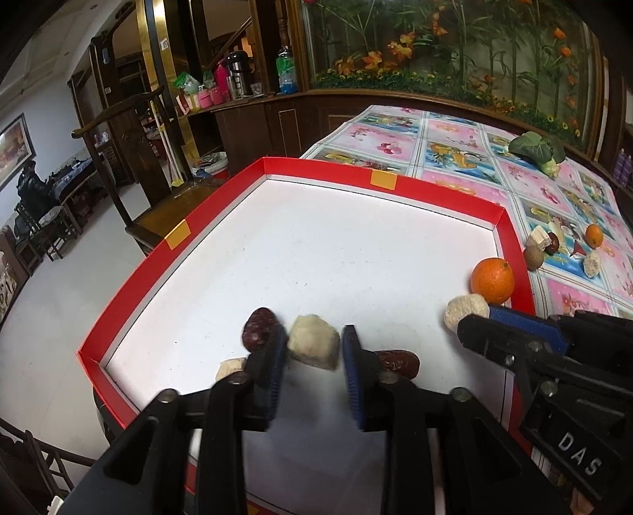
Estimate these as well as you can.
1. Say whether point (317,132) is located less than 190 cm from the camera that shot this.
yes
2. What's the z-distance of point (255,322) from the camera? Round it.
12 cm
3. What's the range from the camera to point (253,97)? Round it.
122 cm
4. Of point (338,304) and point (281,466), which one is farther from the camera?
point (338,304)
